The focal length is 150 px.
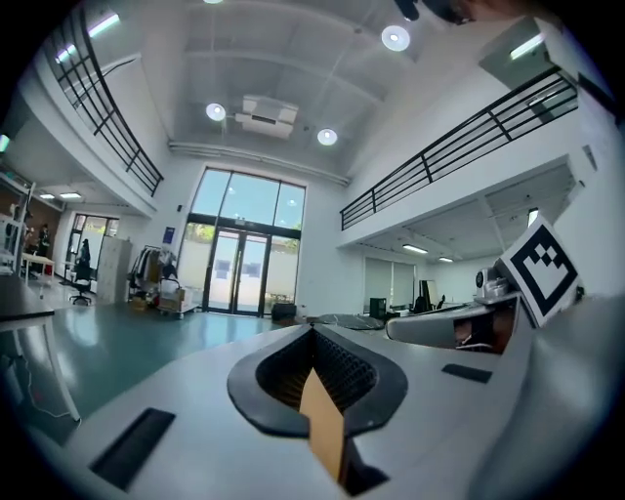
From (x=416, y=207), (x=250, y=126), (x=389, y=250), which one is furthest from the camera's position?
(x=389, y=250)

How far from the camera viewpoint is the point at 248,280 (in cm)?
385.4

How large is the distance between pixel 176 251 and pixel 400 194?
549.5 centimetres

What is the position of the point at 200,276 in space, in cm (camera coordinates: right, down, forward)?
(-290.1, 56.8, 338.7)

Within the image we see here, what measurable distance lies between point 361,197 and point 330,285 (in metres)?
2.689

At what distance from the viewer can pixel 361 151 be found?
380.7 centimetres

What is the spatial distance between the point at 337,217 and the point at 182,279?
496.7 centimetres

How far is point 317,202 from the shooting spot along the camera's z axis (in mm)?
4615

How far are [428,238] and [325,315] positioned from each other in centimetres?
357.0

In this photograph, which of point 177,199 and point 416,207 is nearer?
point 416,207

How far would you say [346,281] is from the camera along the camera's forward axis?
4545 millimetres

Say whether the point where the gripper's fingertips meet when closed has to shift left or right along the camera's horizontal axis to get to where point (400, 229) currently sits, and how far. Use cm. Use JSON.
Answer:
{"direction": "right", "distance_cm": 208.9}

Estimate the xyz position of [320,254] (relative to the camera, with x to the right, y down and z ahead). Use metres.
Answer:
(0.320, -0.030, 4.400)

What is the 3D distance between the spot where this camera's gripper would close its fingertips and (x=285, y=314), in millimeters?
3790

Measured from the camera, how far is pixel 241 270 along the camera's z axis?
3.827m

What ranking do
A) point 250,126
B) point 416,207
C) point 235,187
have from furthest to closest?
point 235,187
point 250,126
point 416,207

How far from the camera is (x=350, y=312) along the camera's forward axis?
14.550 ft

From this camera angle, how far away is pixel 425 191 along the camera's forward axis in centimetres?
194.6

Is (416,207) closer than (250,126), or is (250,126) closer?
(416,207)

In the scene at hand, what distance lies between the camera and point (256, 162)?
13.416 feet

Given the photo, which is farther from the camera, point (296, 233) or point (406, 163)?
point (296, 233)

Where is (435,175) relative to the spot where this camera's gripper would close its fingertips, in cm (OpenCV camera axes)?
(212.0, -142.3, 178.0)

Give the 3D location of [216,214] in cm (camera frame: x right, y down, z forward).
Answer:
(-267.3, -117.7, 373.1)

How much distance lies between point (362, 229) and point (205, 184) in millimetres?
4743

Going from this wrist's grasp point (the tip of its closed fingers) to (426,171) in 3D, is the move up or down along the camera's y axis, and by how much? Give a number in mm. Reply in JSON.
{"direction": "up", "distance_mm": 1527}

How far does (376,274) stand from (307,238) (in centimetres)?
289.0

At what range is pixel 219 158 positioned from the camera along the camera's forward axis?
3.722 m
